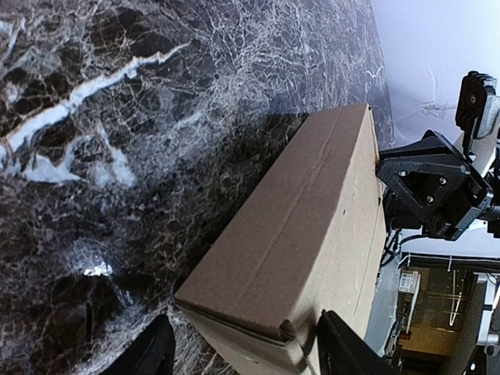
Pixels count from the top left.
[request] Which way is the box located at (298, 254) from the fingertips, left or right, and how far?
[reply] right: 0.7 inches
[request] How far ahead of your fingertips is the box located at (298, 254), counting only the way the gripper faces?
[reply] 0.6 inches
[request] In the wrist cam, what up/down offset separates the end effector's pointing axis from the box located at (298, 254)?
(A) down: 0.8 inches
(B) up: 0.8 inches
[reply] B
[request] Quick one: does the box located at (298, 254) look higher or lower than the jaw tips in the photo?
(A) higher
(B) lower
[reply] A
